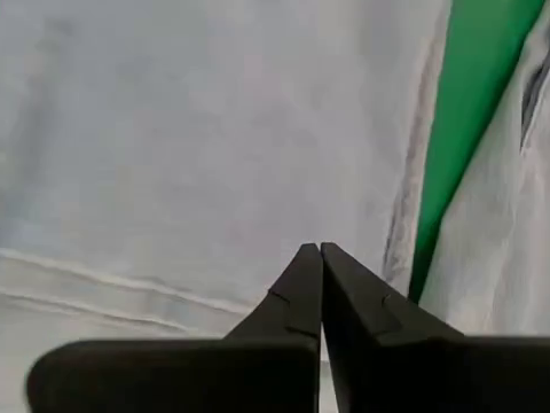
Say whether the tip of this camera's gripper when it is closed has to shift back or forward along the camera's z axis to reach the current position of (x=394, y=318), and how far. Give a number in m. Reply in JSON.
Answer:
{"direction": "back", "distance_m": 0.044}

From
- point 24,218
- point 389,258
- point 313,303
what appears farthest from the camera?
point 389,258

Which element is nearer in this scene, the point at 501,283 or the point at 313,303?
the point at 313,303

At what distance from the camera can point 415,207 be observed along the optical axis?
23.7cm

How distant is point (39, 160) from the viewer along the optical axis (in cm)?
15.9

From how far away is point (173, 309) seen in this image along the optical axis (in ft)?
0.610

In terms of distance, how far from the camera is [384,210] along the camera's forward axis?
0.224 m

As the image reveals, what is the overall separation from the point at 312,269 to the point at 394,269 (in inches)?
6.41

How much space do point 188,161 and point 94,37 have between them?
6.6cm

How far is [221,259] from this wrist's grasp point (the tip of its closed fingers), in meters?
0.092

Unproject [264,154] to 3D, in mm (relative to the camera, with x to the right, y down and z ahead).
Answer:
(-6, -27, 193)

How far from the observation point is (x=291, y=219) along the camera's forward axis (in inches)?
7.93

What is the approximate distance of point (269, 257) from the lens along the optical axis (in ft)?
0.652

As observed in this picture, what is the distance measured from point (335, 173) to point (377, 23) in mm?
91

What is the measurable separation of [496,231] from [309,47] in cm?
18.6

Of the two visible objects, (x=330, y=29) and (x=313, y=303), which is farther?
(x=330, y=29)

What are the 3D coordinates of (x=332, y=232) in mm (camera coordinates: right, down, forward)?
(33, 15, 212)

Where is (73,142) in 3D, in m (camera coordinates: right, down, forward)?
(-0.087, -0.028, 0.163)

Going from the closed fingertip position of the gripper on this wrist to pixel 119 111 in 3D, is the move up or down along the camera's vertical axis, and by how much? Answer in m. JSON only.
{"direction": "up", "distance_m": 0.061}

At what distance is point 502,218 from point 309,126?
16.7 centimetres

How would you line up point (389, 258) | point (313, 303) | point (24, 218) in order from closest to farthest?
point (313, 303)
point (24, 218)
point (389, 258)

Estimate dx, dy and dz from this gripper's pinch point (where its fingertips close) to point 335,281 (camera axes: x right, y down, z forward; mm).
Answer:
(1, -2, -26)

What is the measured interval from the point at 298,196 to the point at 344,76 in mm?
72

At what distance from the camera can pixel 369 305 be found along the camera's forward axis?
0.230 ft

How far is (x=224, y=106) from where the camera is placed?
0.183 metres

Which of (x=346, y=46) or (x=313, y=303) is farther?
(x=346, y=46)

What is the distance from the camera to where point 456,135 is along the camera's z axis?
0.242 m
